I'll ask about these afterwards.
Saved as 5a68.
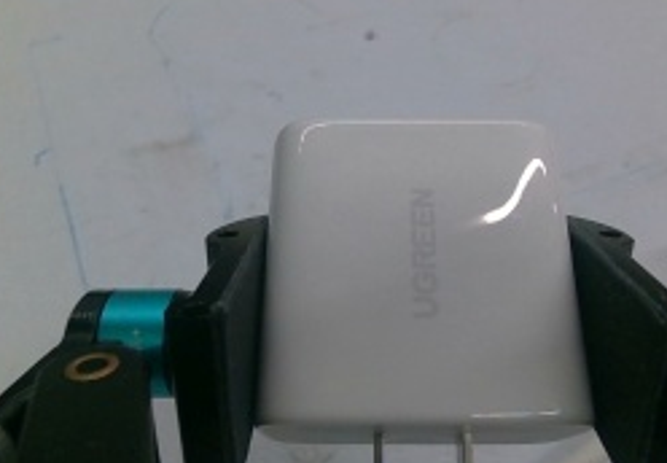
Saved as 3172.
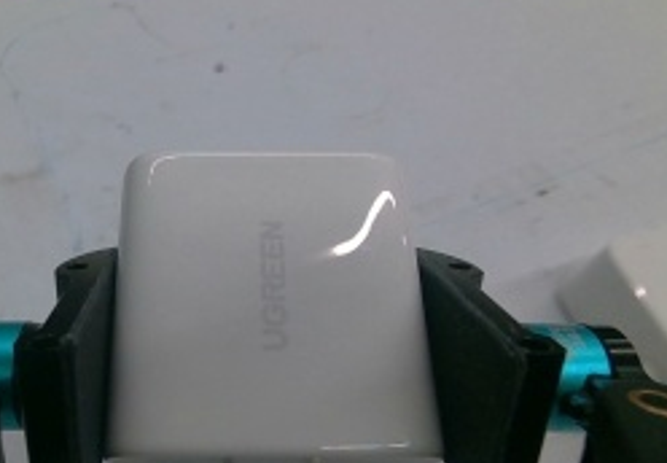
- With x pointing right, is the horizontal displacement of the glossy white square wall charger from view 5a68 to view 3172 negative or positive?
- Negative.
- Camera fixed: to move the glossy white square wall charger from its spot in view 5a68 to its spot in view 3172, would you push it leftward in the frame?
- Yes.
